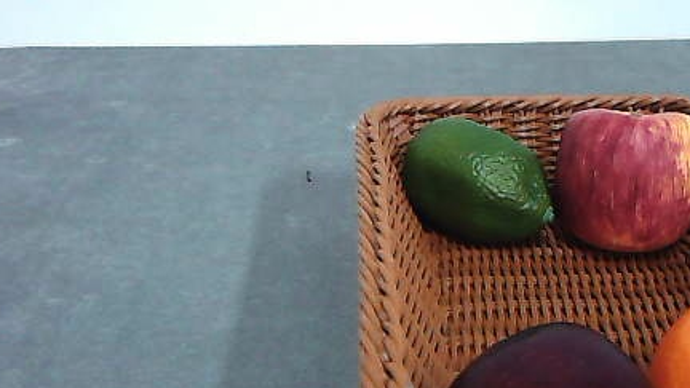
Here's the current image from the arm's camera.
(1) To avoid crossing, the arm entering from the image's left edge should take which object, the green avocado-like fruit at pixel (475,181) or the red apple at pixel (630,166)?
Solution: The green avocado-like fruit
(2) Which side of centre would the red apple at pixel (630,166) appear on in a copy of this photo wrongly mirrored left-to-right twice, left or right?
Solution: Right
